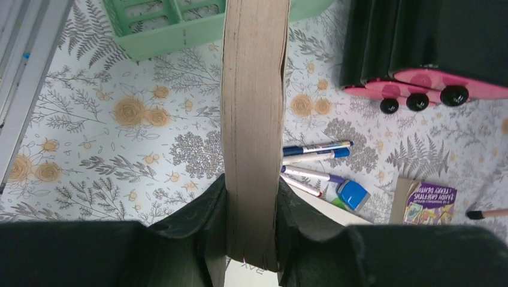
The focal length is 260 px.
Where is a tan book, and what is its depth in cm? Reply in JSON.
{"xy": [256, 17], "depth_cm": 9.7}
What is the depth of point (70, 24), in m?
0.36
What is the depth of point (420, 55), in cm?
29.7
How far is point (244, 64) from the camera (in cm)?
10.0
